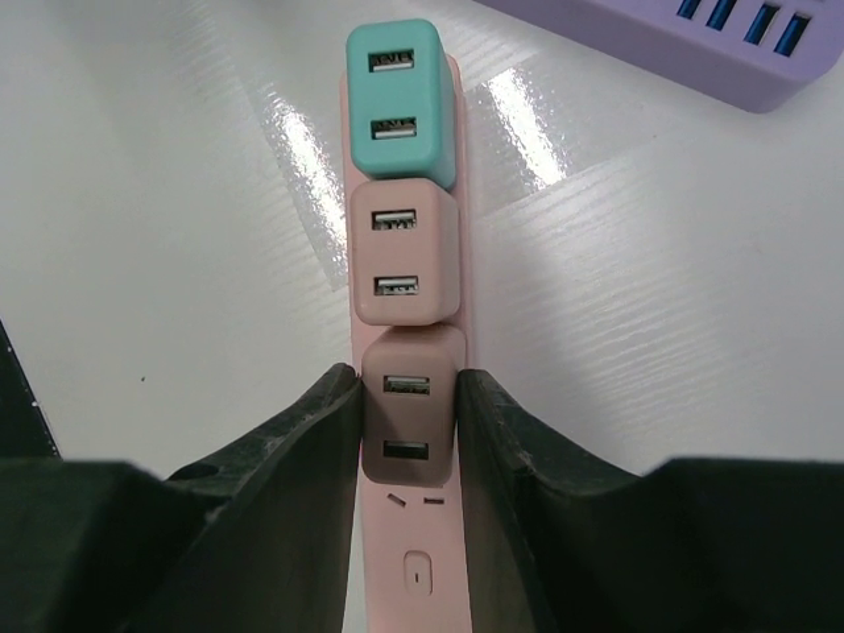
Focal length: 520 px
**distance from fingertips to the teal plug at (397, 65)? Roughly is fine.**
0.09 m

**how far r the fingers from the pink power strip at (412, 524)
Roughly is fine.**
0.08 m

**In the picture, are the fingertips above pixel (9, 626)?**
yes

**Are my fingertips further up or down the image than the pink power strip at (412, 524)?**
up

